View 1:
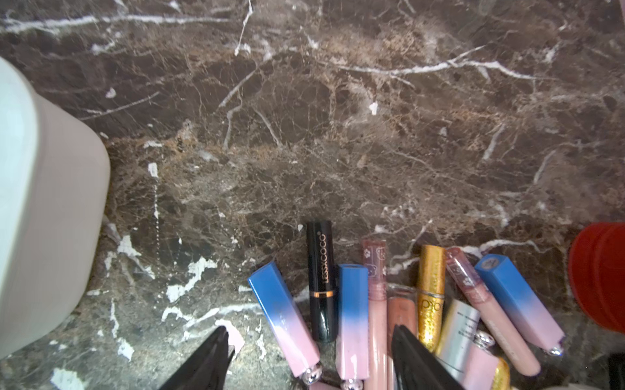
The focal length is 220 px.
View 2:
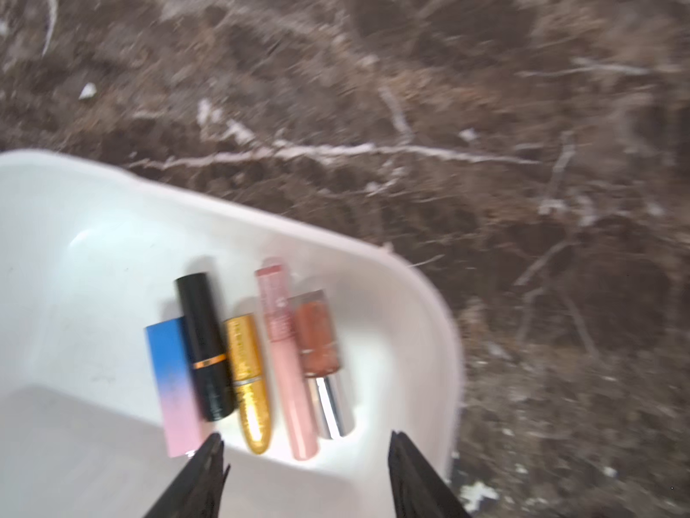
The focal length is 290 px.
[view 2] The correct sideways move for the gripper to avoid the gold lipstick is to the right.
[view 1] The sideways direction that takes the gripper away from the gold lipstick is left.
